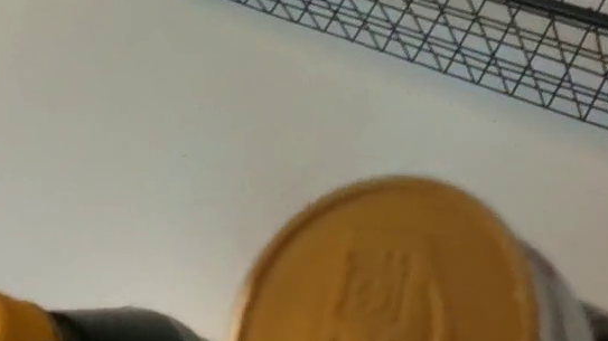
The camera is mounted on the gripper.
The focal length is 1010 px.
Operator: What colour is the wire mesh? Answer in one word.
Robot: Black
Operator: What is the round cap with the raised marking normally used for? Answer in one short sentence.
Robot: It is used to close a container.
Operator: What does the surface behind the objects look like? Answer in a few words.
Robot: A plain, whitish surface
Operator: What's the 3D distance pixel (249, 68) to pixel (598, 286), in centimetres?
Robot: I'd say 18.5 centimetres.
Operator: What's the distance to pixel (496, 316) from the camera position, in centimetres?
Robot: The depth is 9.7 centimetres.
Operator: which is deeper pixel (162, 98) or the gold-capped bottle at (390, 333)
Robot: Pixel (162, 98).
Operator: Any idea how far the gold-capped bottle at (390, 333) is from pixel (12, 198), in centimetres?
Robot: ~40.1 centimetres
